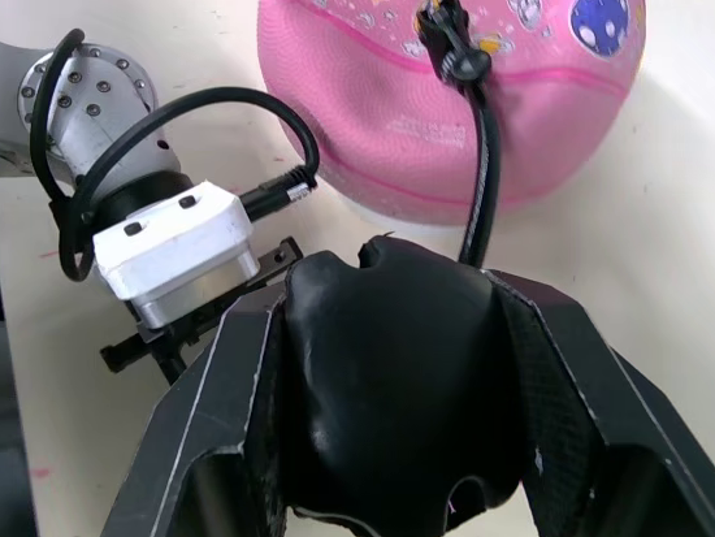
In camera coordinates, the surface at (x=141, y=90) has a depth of 235 millimetres.
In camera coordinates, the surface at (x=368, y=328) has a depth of 75 millimetres.
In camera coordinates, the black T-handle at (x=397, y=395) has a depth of 71 millimetres.
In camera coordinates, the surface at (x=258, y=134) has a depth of 332 millimetres.
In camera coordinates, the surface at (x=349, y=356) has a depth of 72 millimetres.
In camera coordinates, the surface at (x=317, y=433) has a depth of 68 millimetres.
